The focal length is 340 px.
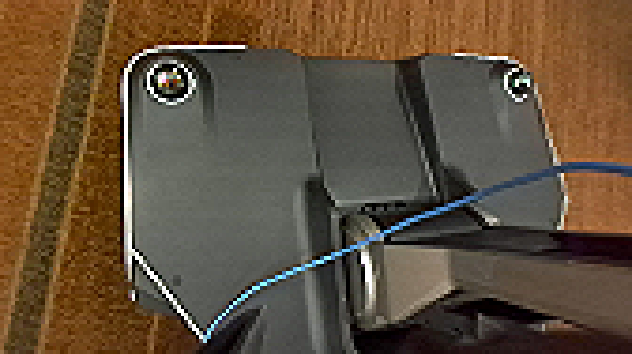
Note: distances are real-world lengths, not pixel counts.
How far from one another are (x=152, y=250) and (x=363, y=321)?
24.2 cm

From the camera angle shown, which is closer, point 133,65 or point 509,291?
point 509,291

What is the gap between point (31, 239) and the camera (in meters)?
0.586

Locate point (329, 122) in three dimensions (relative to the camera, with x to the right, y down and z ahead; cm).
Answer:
(2.0, -7.9, 49.4)

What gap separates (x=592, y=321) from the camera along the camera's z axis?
7.20 inches

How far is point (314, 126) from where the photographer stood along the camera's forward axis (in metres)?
0.484

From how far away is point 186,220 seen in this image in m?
0.388

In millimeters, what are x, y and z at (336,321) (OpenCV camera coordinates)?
(24, 163, 384)

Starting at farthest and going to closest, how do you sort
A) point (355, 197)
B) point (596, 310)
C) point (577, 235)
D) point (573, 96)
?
point (573, 96) → point (355, 197) → point (577, 235) → point (596, 310)

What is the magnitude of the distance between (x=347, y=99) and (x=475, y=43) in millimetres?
612

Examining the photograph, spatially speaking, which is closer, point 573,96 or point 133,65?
point 133,65

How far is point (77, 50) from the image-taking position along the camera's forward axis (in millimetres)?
630

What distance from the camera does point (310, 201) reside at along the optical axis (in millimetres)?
414

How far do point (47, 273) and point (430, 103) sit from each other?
700 millimetres

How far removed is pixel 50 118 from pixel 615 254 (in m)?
0.787

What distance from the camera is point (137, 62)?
412 millimetres

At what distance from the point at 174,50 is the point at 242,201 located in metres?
0.205

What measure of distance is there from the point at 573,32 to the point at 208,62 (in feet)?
3.702

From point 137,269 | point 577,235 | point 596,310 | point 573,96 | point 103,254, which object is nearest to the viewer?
point 596,310

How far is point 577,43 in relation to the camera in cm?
102.8

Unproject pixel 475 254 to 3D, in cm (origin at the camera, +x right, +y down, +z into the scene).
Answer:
(12.3, 5.9, 26.2)

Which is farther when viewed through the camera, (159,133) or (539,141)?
(539,141)

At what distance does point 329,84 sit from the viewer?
51.4cm
